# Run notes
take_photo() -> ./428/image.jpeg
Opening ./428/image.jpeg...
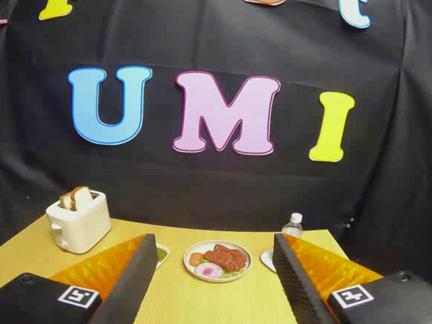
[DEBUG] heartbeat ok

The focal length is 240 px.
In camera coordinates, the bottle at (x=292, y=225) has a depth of 59.7 cm.
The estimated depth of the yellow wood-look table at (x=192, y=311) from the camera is 47.1 cm.
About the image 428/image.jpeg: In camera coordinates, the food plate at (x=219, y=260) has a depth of 65.3 cm.
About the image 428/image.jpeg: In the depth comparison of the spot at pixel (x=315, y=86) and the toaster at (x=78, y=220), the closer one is the toaster at (x=78, y=220).
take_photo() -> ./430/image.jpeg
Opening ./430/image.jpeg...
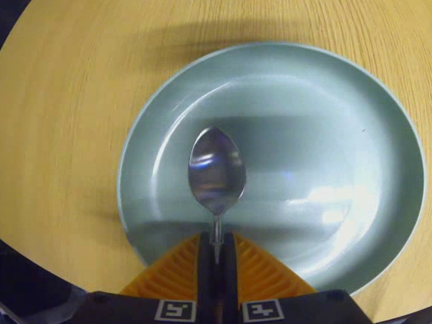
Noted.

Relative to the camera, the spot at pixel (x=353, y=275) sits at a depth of 13.4 cm.
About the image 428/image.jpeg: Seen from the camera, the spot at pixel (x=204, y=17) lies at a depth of 71.3 cm.
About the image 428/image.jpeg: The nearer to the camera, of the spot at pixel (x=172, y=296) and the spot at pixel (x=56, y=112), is the spot at pixel (x=172, y=296).
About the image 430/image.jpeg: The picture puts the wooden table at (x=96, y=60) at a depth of 21.6 cm.
